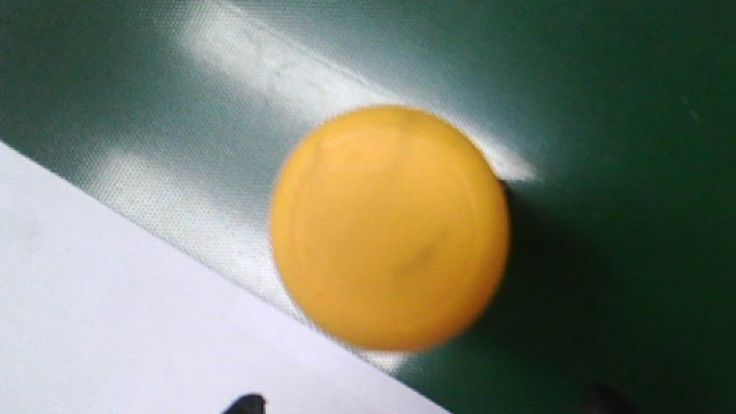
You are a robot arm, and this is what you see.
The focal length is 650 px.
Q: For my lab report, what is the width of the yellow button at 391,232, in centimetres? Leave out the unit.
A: 3.6
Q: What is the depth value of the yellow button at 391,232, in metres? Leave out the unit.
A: 0.095
